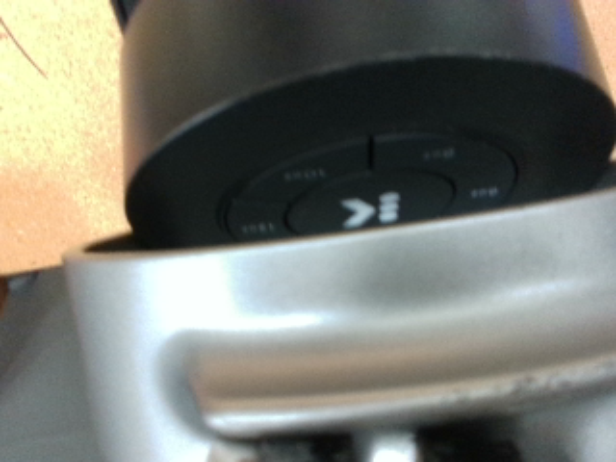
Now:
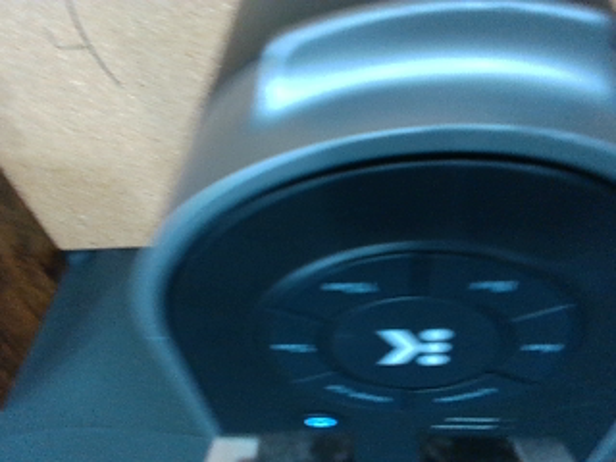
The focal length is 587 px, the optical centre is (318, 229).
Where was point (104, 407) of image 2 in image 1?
[59, 412]
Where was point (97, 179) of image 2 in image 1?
[31, 187]
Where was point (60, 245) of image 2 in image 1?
[1, 269]
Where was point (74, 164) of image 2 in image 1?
[5, 172]
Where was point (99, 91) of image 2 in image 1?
[24, 85]
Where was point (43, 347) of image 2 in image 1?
out of view
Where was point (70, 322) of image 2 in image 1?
[15, 342]
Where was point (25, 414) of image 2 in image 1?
out of view
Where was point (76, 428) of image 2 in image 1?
[30, 437]
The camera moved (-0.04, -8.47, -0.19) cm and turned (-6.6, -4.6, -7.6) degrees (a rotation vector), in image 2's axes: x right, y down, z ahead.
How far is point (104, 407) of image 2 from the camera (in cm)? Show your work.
Same point in image 1: (59, 412)
Lens distortion: small
Without the rotation = (59, 412) rotated by (6.6, 4.6, 7.6) degrees = (103, 305)
Disparity in y = 305 - 407 = -102 px
Pixels from centre = 305 - 229 = 76 px
Depth = (focal length * move down - pixels from centre * move ahead) / disparity = (587 * (-8.47) - 76 * (-0.19)) / (-102) = (-4971.89 - (-14.44)) / (-102) = -4957.45 / (-102) = 48.6 cm
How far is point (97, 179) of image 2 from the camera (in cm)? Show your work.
Same point in image 1: (31, 187)
Lens distortion: small
Without the rotation = (31, 187) rotated by (6.6, 4.6, 7.6) degrees = (95, 87)
Disparity in y = 87 - 179 = -92 px
Pixels from centre = 87 - 229 = -142 px
Depth = (focal length * move down - pixels from centre * move ahead) / disparity = (587 * (-8.47) - (-142) * (-0.19)) / (-92) = (-4971.89 - 26.98) / (-92) = -4998.87 / (-92) = 54.3 cm
